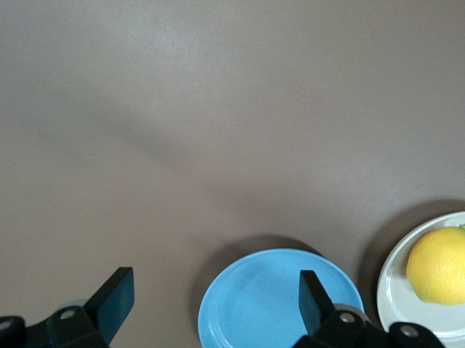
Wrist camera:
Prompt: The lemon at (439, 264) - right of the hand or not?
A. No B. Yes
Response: B.

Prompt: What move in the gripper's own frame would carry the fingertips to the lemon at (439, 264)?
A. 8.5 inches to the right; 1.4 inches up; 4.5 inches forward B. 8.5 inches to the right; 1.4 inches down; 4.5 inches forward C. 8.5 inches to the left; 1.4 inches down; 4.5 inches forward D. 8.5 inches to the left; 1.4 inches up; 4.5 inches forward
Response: B.

